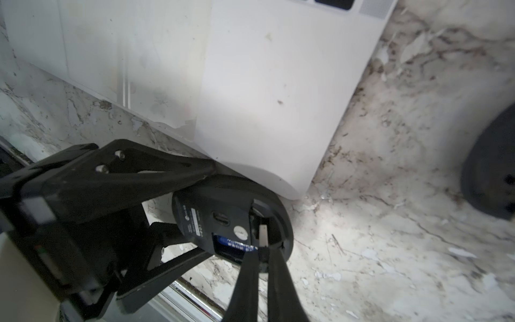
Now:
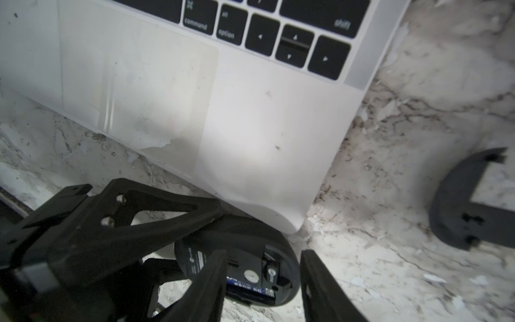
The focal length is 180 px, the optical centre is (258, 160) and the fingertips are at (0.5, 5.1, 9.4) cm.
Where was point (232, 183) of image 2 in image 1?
[232, 144]
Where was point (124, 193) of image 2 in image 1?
[122, 149]
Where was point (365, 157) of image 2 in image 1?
[384, 110]
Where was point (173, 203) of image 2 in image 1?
[169, 162]
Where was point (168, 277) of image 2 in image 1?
[171, 239]
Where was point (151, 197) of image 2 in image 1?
[148, 155]
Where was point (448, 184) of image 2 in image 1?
[489, 137]
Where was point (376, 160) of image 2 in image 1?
[398, 113]
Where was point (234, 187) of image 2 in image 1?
[233, 149]
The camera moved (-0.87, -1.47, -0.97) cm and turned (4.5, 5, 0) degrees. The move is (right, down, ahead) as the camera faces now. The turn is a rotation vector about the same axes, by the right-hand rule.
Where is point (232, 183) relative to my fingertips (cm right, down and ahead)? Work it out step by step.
Match in image 1: (232, 144)
Lens distortion: small, but non-square pixels can throw off triangulation
Estimated depth ≈ 12.9 cm
Right of the camera ≈ -1.9 cm
Down from the camera ≈ 1.5 cm
Offset = (right, down, depth) − fingertips = (-1.9, 1.5, 12.9) − (0.5, 5.1, 9.4) = (-2.4, -3.6, 3.5) cm
Is that point where the fingertips would close? no
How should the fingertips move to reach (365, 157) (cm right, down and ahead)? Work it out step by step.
Match in image 1: (384, 110)
Lens distortion: small
With the camera's turn undone = (384, 110) rotated by (-4.5, -5, 0) degrees = (360, 127)
Parallax in y = 127 − 157 = -30 px
Pixels from centre = 127 − 160 = -33 px
Depth = (focal length × move down − pixels from centre × move ahead) ÷ parallax = (180 × (-1.47) − (-33) × (-0.97)) ÷ (-30) = (-264.6 − 32.01) ÷ (-30) = -296.61 ÷ (-30) = 9.9 cm
Right of the camera = (x − centre x) × depth ÷ focal length = (365 − 258) × 9.9 ÷ 180 = 5.9 cm
Down from the camera = (y − centre y) × depth ÷ focal length = (157 − 160) × 9.9 ÷ 180 = -0.2 cm
Offset = (right, down, depth) − fingertips = (5.9, -0.2, 9.9) − (0.5, 5.1, 9.4) = (5.4, -5.3, 0.5) cm
Is that point where the fingertips would close? no
